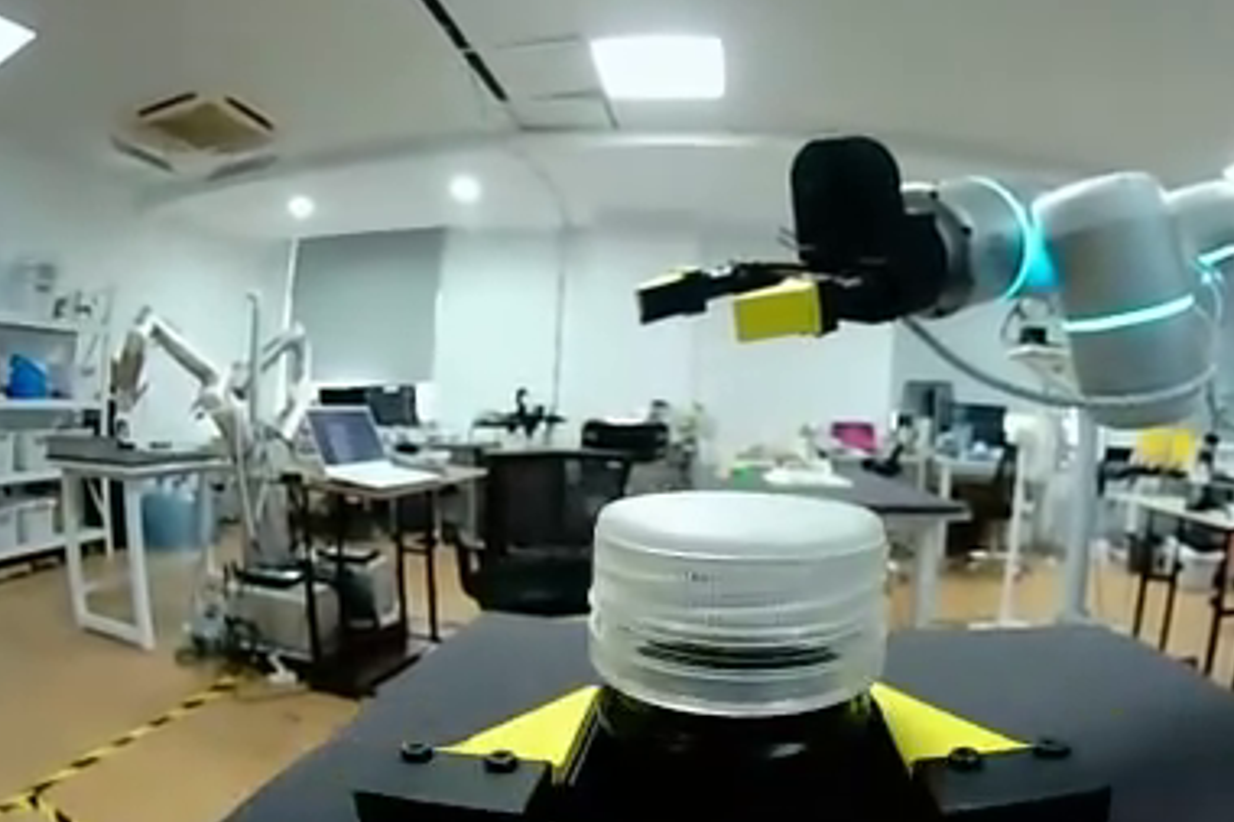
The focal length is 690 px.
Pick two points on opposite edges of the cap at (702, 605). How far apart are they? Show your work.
Actual size ≈ 4.2 cm
Edge pixels: (589, 605), (884, 605)
Size in the image = 884 − 589 = 295 px
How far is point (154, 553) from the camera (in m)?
2.89
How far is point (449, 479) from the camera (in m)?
1.91
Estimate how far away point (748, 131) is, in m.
3.08
